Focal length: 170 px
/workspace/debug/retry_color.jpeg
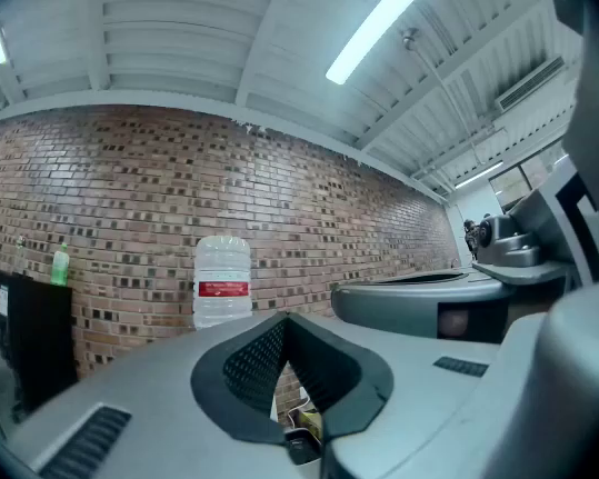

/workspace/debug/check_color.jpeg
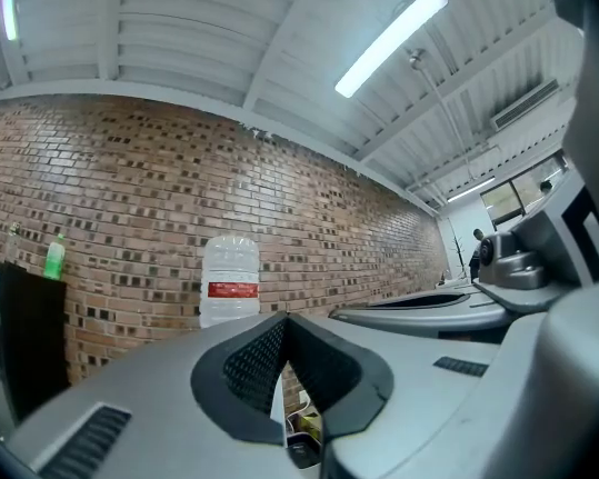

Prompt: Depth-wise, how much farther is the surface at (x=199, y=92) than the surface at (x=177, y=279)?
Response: 1.4 ft

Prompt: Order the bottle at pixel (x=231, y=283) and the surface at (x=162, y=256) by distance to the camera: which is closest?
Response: The bottle at pixel (x=231, y=283)

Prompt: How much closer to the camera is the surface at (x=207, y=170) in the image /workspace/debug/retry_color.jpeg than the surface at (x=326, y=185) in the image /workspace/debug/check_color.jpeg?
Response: 2.2 ft

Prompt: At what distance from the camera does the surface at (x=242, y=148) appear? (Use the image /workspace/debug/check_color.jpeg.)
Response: 4.3 ft

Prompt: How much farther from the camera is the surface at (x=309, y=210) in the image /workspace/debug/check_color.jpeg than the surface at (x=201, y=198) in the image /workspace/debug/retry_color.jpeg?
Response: 1.5 ft

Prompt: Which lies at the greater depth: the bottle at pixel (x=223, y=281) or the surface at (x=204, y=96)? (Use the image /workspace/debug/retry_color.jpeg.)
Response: The surface at (x=204, y=96)

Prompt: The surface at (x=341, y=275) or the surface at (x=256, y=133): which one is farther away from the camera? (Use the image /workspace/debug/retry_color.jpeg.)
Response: The surface at (x=256, y=133)

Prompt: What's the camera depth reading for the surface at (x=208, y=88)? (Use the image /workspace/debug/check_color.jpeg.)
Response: 3.6 ft

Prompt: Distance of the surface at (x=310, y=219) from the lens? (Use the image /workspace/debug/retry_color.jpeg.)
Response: 4.5 ft

